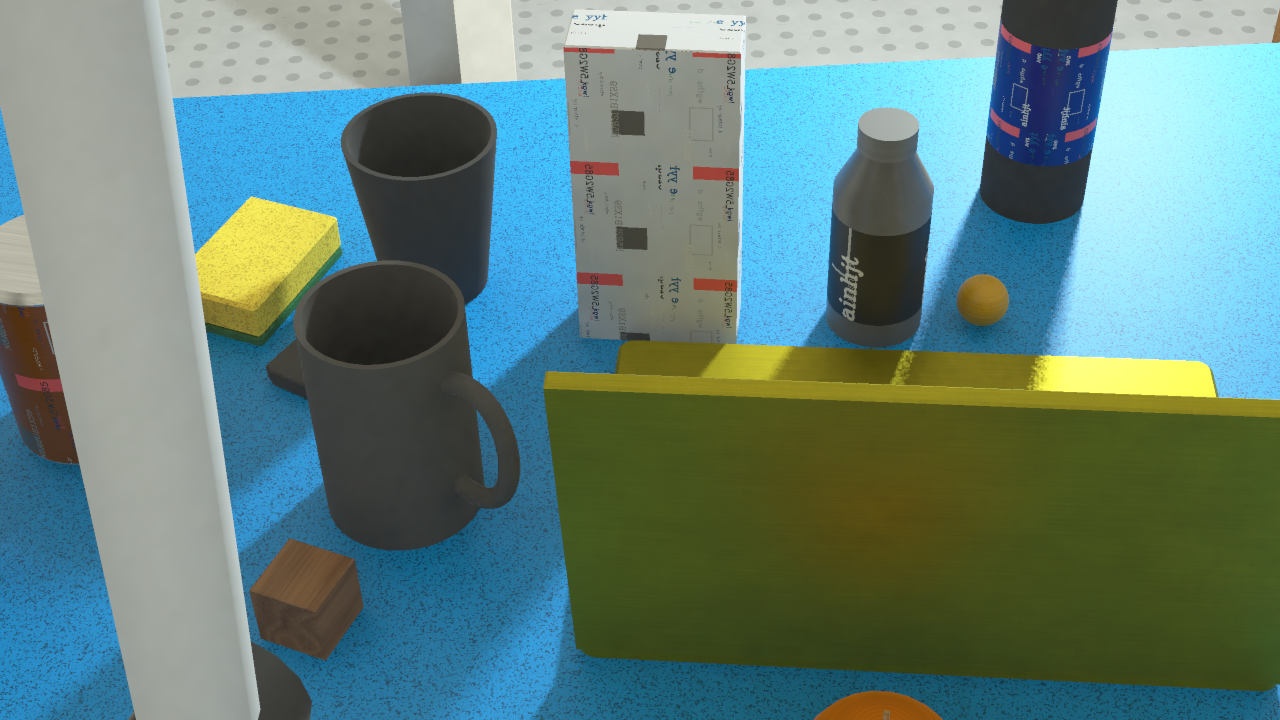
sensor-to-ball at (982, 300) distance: 0.952 meters
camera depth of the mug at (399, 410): 0.799 meters
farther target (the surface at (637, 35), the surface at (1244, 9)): the surface at (1244, 9)
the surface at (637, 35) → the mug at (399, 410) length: 0.212 meters
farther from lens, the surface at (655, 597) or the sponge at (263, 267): the sponge at (263, 267)
